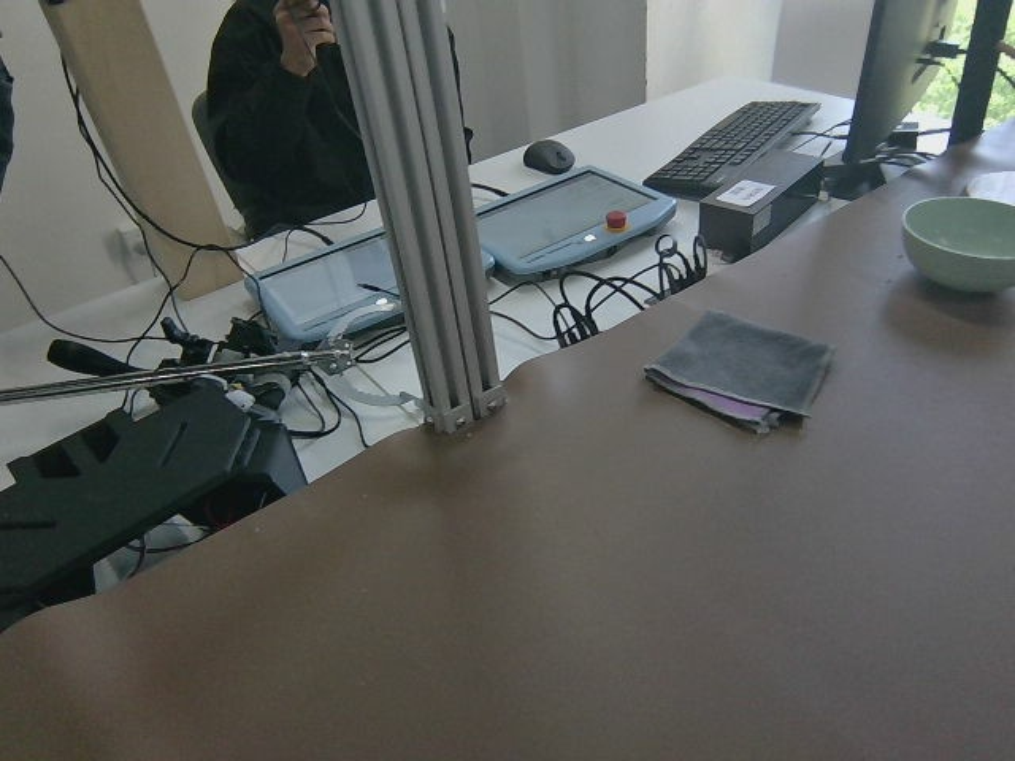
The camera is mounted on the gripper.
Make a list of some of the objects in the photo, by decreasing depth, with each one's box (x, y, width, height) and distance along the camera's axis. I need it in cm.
1. black computer mouse: [523, 140, 51, 34]; 130.2 cm
2. black keyboard: [644, 101, 176, 99]; 124.9 cm
3. black box: [699, 151, 124, 111]; 98.3 cm
4. computer monitor: [826, 0, 130, 198]; 89.7 cm
5. white plate: [966, 171, 49, 34]; 88.3 cm
6. light green bowl: [902, 197, 113, 95]; 75.7 cm
7. gray folded cloth: [644, 311, 190, 122]; 63.2 cm
8. black box: [0, 388, 306, 241]; 56.2 cm
9. aluminum profile post: [331, 0, 173, 433]; 44.4 cm

